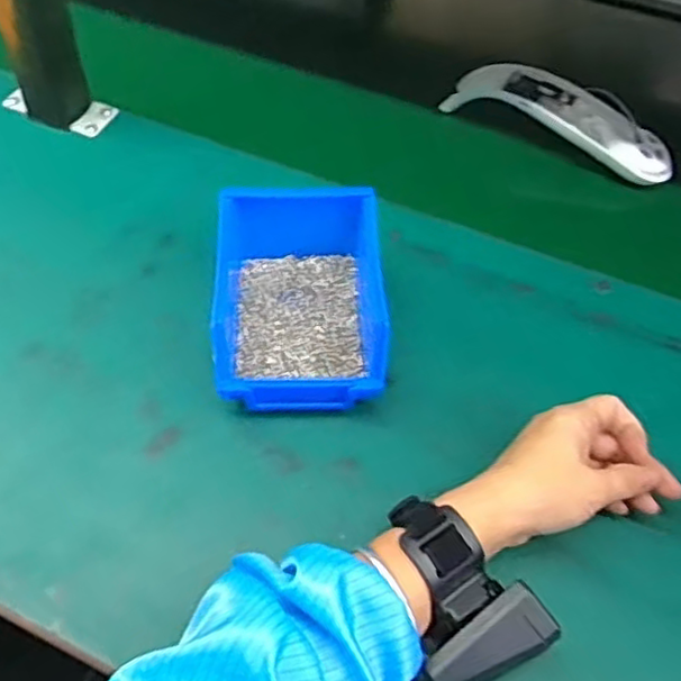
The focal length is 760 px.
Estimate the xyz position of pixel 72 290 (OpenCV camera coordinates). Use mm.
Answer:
(-195, -36, 542)

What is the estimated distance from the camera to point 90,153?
61.8cm

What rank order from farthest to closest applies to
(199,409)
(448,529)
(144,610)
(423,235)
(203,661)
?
1. (423,235)
2. (199,409)
3. (144,610)
4. (448,529)
5. (203,661)

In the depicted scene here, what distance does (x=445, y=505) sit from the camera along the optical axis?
41.4 cm

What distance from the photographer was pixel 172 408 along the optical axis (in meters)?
0.495

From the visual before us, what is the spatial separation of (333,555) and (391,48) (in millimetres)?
1275

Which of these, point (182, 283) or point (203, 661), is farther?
point (182, 283)

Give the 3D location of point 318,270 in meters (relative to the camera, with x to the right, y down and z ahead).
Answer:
(-0.016, -0.052, 0.555)

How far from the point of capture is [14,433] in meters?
0.487

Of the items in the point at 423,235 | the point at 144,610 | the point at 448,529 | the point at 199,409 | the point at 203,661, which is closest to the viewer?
the point at 203,661

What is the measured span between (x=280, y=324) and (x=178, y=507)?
140 millimetres

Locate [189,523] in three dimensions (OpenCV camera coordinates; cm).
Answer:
(-9.3, 11.2, 46.8)

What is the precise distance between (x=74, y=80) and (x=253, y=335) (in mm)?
288

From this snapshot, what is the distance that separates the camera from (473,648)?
395 mm

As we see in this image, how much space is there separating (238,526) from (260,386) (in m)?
0.086

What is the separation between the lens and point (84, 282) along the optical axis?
54.6 centimetres

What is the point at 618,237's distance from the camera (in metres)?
0.746

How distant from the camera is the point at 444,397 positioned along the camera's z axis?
1.729 ft

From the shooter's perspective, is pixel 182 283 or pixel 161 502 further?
pixel 182 283

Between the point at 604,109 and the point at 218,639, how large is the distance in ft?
1.702

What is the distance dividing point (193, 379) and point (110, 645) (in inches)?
6.50

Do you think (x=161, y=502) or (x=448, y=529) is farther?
(x=161, y=502)

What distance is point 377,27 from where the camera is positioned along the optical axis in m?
1.418
